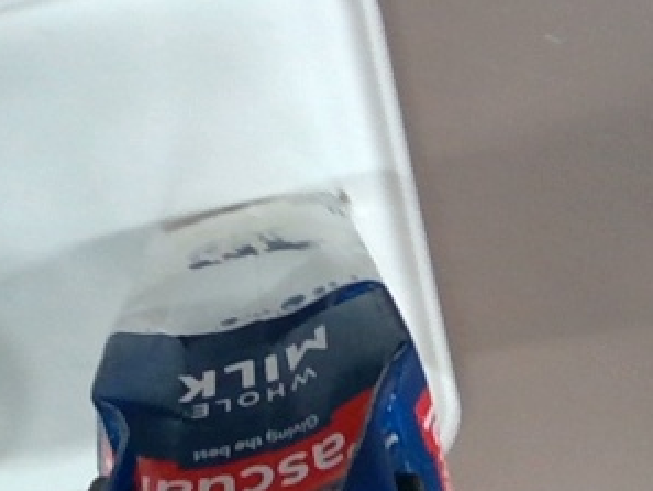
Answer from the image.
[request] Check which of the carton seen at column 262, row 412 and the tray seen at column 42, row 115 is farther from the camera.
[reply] The tray, I'd say.
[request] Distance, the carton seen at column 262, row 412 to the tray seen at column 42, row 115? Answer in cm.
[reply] Looks like 18.7 cm.
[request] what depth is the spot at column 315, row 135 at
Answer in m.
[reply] Maybe 0.298 m.
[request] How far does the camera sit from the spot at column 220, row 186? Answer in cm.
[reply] I'd estimate 30.4 cm.
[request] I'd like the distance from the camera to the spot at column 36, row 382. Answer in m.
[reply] Its depth is about 0.334 m.
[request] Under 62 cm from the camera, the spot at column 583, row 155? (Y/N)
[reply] Y
